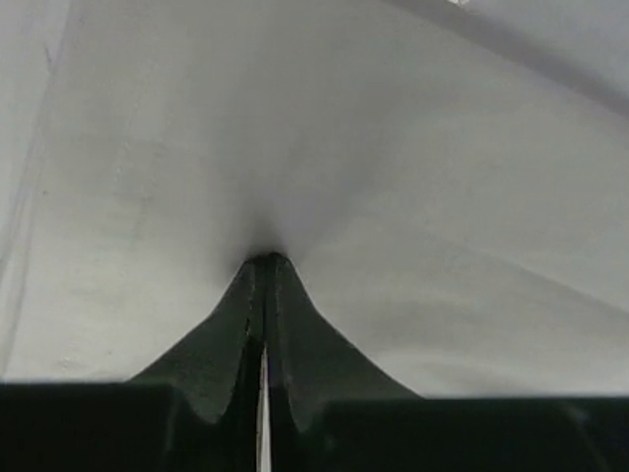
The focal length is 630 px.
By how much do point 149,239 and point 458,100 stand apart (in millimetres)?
73

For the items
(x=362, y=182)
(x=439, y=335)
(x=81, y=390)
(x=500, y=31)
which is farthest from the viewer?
(x=439, y=335)

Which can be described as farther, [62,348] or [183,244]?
[62,348]

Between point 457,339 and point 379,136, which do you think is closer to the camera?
point 379,136

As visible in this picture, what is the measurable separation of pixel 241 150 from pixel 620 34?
0.231 feet

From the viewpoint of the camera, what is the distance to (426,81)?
114mm

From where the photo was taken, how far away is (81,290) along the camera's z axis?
15.5 cm

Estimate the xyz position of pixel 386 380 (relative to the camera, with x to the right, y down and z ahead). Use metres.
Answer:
(0.009, 0.018, 0.083)

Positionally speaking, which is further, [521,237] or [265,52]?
[521,237]

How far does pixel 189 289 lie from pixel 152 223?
2.2 centimetres

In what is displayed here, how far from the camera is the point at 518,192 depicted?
0.13m

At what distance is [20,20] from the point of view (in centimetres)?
10.8

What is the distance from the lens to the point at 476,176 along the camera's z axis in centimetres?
12.8

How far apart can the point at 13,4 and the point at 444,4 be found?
0.245 feet

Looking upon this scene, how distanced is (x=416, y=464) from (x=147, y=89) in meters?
0.10

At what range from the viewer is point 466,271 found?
0.14 meters

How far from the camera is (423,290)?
0.488 feet

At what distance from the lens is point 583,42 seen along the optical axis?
10.9 cm

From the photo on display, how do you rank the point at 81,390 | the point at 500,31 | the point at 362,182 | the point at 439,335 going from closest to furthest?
the point at 81,390 < the point at 500,31 < the point at 362,182 < the point at 439,335

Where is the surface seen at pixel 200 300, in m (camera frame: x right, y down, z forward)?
(-0.028, 0.016, 0.155)

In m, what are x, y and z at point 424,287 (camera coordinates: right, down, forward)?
(0.025, 0.012, 0.148)

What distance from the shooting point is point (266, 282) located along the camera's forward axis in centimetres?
12.7

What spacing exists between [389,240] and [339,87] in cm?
3.9
